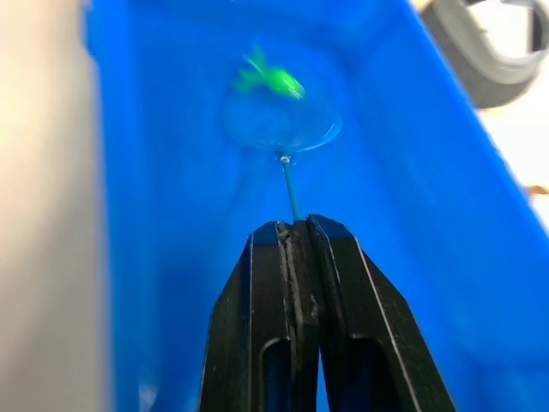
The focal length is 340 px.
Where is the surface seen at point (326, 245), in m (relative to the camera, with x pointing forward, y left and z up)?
(0.071, -0.011, -0.009)

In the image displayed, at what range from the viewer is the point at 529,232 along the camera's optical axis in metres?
0.17

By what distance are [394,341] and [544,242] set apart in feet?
0.51

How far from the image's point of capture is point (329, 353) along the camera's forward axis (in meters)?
0.06

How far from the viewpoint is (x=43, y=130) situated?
15.5 centimetres

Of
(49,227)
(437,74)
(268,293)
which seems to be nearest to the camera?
(268,293)

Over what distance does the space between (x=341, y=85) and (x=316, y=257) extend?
0.19 m

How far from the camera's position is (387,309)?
2.37 inches

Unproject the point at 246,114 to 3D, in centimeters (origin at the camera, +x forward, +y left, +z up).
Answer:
(19.0, 1.5, 5.0)

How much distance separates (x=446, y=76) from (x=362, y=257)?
6.62 inches

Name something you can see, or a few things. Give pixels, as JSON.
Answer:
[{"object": "net", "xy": [284, 130]}]

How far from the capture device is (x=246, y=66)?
20.4cm

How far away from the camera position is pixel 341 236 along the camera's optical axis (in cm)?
7.6

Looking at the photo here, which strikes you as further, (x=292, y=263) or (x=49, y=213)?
(x=49, y=213)

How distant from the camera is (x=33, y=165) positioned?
14.8cm

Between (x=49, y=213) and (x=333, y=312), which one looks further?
(x=49, y=213)

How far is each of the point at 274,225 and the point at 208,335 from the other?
3.3cm

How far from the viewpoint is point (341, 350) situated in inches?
2.26
